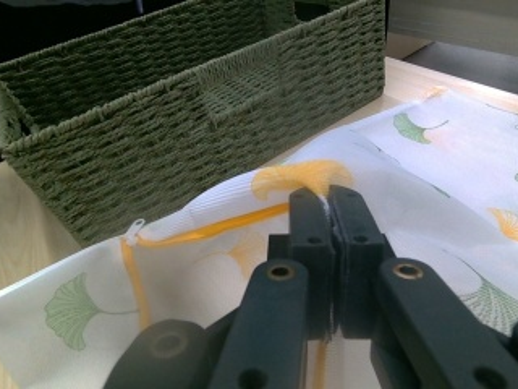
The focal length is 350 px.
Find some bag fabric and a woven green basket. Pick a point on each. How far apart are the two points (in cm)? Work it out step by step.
Bag fabric: pixel (497, 196), depth ~ 28.7 cm
Woven green basket: pixel (156, 106), depth ~ 28.1 cm
Offset in the image plane ~ 28.7 cm
Depth offset = 28.7 - 28.1 = 0.6 cm
Straight-line distance = sqrt(offset in the image plane**2 + depth offset**2) = sqrt(28.7**2 + 0.6**2) = 28.7 cm
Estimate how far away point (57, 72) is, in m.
0.43
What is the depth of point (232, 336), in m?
0.06
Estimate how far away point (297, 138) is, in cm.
38.5
